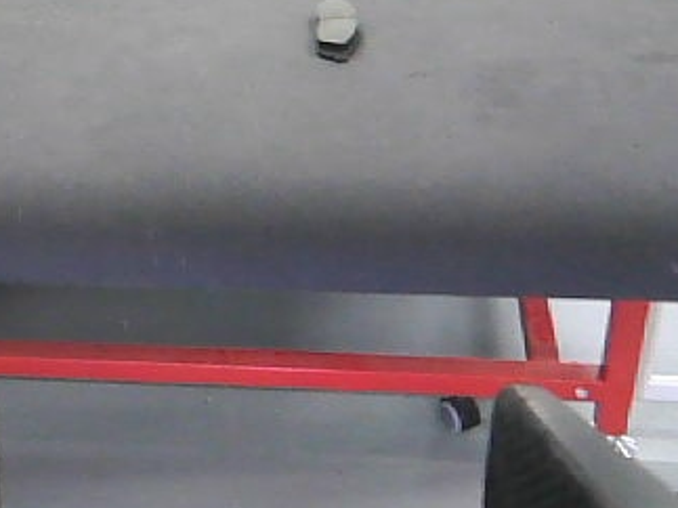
Q: If I'm looking through this camera, how far away is the spot at (168, 59)? Round it.
A: about 82 centimeters
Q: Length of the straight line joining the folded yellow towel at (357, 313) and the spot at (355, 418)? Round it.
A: I can't answer that: there isn't a folded yellow towel in the photo.
Q: Determine whether the spot at (334, 269) is located at a distance greater than 49 centimeters from the camera. Write 1 for yes and 0 for no.
A: 1
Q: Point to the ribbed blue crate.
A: This image doesn't seem to have a ribbed blue crate in it.
Q: Next, the distance between the conveyor at (202, 137) and the spot at (257, 200). Round it.
A: about 8 centimeters
